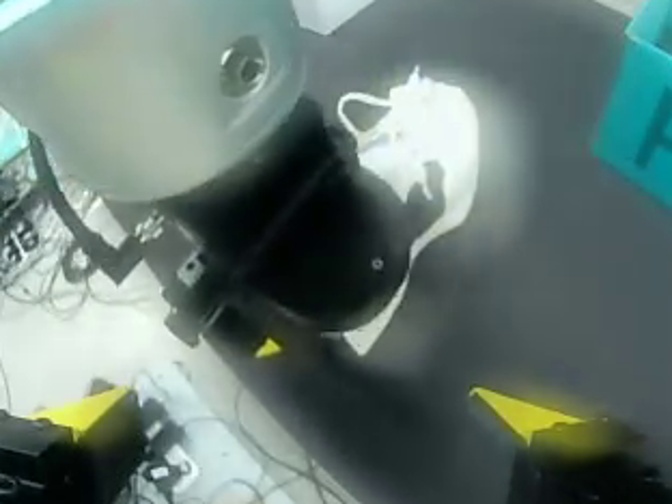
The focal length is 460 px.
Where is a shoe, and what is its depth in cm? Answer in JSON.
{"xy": [421, 149], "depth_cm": 36.6}
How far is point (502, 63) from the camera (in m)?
0.502
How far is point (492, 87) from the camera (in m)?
0.487
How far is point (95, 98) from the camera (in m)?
0.088
